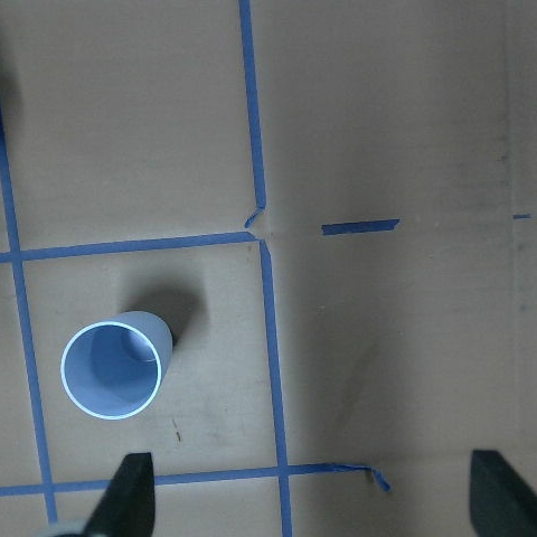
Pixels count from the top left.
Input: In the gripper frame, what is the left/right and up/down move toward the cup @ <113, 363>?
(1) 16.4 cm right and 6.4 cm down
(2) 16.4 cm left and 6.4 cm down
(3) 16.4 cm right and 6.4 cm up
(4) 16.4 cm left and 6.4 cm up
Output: (2) 16.4 cm left and 6.4 cm down
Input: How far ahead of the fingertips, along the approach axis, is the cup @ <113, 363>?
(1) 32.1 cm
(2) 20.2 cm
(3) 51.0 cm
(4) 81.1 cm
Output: (1) 32.1 cm
